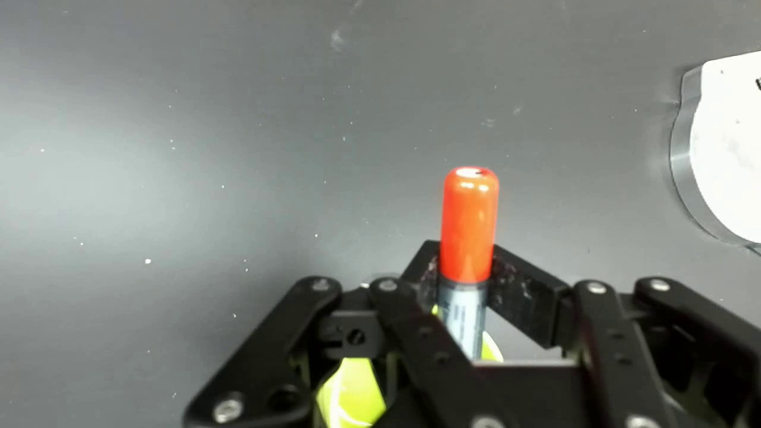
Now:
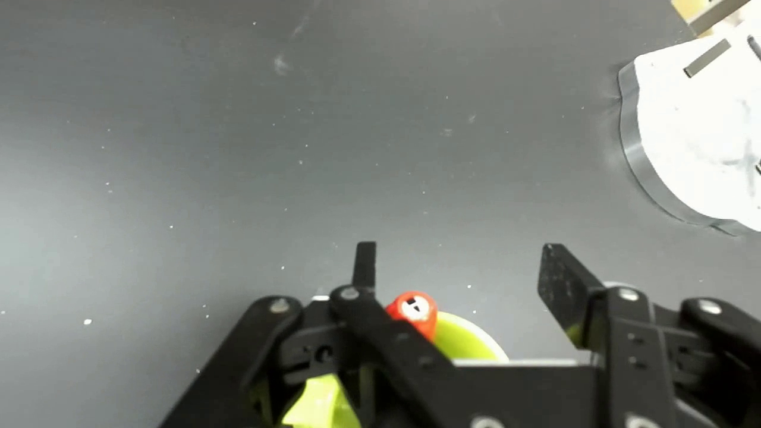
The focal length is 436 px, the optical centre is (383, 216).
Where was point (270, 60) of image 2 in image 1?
[328, 34]
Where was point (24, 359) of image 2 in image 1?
[95, 286]
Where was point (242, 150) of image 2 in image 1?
[292, 122]
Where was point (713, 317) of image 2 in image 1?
on the gripper
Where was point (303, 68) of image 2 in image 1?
[358, 45]
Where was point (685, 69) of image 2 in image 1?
[757, 80]
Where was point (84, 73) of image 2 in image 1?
[157, 34]
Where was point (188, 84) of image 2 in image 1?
[249, 52]
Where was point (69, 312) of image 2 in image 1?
[134, 252]
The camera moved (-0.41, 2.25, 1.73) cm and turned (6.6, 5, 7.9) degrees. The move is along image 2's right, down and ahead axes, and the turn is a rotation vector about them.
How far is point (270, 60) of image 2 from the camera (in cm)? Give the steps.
In image 1: (328, 34)
Lens distortion: small
With the camera's turn undone = (328, 34) rotated by (-6.6, -5, -7.9) degrees = (271, 99)
Parallax in y = 99 - 60 = 39 px
Pixels from centre = 99 - 216 = -117 px
Depth = (focal length × move down - pixels from centre × move ahead) / parallax = (436 × 2.25 - (-117) × 1.73) / 39 = (981 - (-202.41)) / 39 = 1183.41 / 39 = 30.3 cm
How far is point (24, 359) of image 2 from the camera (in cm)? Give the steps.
In image 1: (95, 286)
Lens distortion: small
With the camera's turn undone = (95, 286) rotated by (-6.6, -5, -7.9) degrees = (44, 391)
Parallax in y = 391 - 359 = 32 px
Pixels from centre = 391 - 216 = 175 px
Depth = (focal length × move down - pixels from centre × move ahead) / parallax = (436 × 2.25 - 175 × 1.73) / 32 = (981 - 302.75) / 32 = 678.25 / 32 = 21.2 cm
